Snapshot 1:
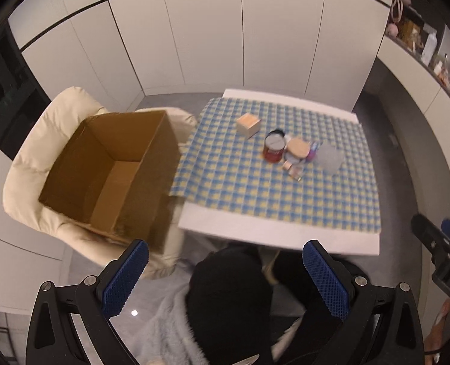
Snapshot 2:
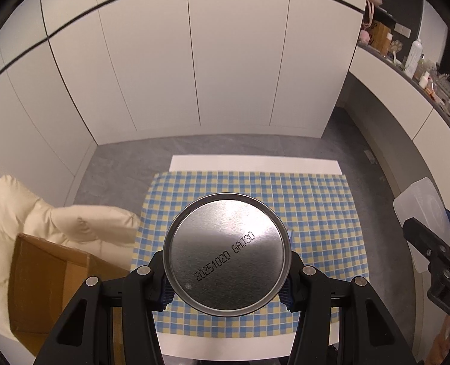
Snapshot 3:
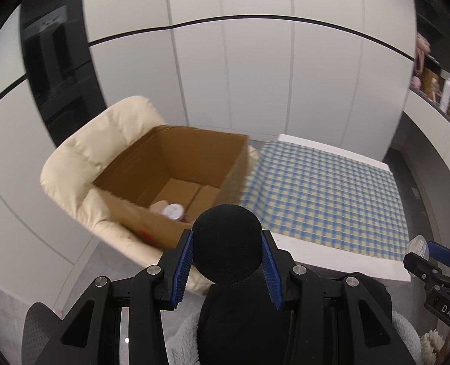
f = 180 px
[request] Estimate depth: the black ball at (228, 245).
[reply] Looks like 110 mm.
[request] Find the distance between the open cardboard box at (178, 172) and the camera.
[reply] It's 645 mm away.
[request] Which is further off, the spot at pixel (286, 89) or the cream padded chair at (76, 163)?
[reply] Looks like the spot at pixel (286, 89).
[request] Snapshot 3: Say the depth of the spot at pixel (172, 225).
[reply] Looks like 308 mm.
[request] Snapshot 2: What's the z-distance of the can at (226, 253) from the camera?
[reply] 83 mm.
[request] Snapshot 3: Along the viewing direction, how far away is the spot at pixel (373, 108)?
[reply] 962 mm, roughly.
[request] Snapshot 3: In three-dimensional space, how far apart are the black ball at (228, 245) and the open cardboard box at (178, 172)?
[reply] About 566 mm, straight-line.
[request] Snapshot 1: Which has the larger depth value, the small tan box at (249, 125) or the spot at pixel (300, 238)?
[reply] The small tan box at (249, 125) sits farther back.
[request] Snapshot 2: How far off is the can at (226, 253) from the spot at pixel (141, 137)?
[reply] About 1426 mm, straight-line.
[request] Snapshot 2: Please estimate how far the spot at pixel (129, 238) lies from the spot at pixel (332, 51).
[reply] 1274 mm
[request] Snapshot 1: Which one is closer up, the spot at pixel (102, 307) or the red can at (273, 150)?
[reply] The spot at pixel (102, 307).
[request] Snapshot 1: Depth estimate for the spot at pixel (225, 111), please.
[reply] It's roughly 624 mm from the lens.
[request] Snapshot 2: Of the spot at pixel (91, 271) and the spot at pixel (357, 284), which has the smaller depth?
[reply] Going with the spot at pixel (357, 284).
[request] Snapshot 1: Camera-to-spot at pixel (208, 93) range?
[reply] I'd estimate 1419 mm.
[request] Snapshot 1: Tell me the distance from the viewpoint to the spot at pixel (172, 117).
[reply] Close to 542 mm.
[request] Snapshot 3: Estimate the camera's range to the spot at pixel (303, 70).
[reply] It's about 1032 mm away.
